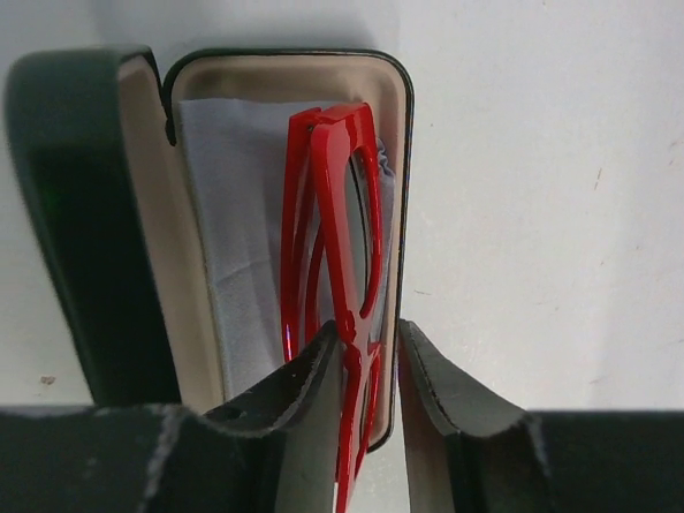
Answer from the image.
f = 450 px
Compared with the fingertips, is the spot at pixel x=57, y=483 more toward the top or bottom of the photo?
The spot at pixel x=57, y=483 is closer to the bottom edge than the fingertips.
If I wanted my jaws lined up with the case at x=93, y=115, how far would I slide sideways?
Looks like 0.037 m to the left.
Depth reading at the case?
Its depth is about 0.060 m.
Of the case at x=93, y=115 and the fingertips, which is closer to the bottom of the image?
The fingertips are nearer the bottom of the image than the case at x=93, y=115.
